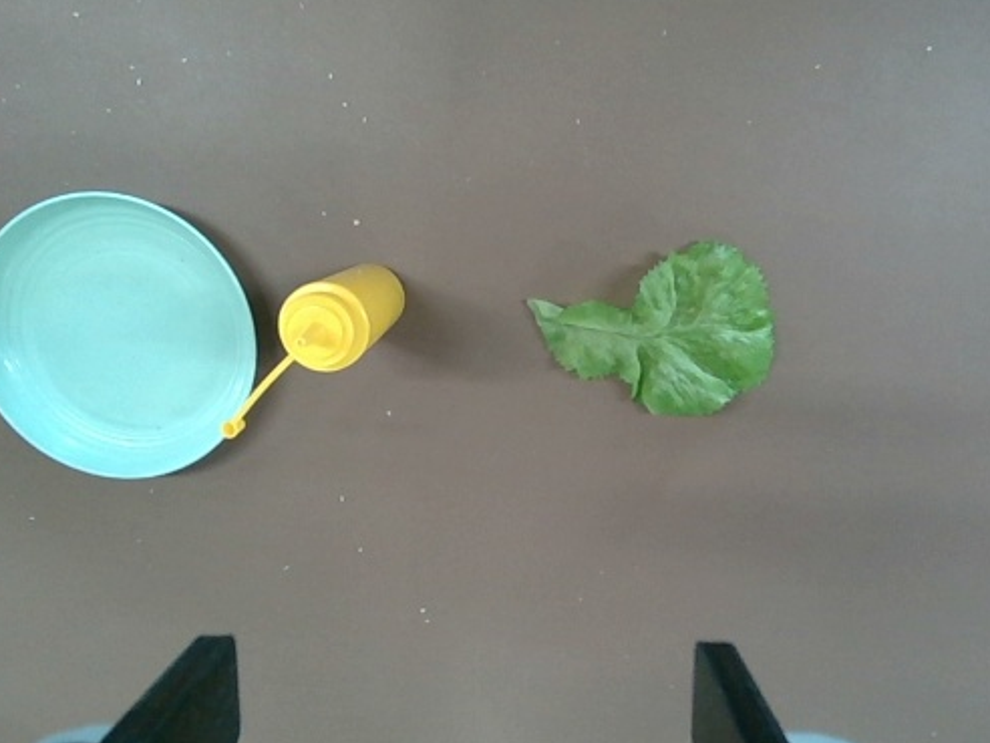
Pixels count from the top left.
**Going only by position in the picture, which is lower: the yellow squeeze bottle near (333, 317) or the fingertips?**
the fingertips

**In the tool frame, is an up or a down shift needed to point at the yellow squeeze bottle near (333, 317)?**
up

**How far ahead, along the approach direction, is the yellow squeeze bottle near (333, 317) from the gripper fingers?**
24.0 centimeters

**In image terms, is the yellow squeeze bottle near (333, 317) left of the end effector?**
yes

